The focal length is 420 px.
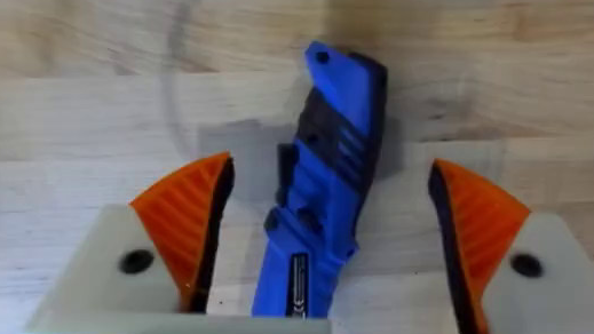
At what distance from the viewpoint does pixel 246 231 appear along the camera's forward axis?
0.880 ft

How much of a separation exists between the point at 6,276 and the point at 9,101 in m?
0.113

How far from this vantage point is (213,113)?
24.4 cm

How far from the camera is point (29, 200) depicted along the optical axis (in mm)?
259

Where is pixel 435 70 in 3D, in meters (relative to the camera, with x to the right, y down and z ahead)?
(0.080, -0.056, 0.238)

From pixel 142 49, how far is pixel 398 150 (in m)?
0.157

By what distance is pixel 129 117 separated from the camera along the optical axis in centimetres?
24.4

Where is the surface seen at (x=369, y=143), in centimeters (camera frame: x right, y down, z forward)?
(3.7, -1.2, 21.3)

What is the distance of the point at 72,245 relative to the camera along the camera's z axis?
0.269 metres

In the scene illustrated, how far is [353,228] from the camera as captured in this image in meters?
0.231

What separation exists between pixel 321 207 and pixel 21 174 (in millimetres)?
177

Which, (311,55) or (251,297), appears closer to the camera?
(311,55)

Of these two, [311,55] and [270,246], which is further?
[270,246]

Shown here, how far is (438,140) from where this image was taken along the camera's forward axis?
0.252 m

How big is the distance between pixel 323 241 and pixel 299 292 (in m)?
0.032

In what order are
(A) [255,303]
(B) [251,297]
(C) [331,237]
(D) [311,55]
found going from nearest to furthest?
(D) [311,55]
(C) [331,237]
(A) [255,303]
(B) [251,297]

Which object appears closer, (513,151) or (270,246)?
(270,246)

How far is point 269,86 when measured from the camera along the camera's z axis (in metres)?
0.240

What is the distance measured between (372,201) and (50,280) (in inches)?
8.30

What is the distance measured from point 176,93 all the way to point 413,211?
16.1 centimetres

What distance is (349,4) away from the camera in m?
0.226

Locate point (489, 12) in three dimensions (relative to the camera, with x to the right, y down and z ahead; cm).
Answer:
(10.8, -8.7, 22.8)

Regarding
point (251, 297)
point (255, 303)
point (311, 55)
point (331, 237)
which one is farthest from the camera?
point (251, 297)
